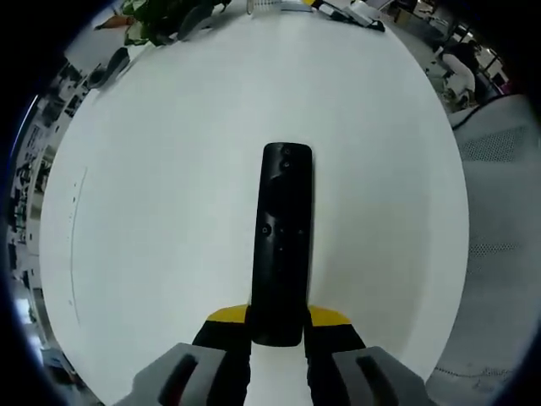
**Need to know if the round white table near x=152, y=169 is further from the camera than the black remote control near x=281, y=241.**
Yes

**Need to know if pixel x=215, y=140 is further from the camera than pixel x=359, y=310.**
Yes

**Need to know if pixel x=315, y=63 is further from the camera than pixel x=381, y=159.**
Yes

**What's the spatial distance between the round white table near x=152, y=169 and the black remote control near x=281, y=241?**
5.9 in

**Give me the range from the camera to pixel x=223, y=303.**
4.9 in

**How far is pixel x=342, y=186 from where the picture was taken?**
5.4 in

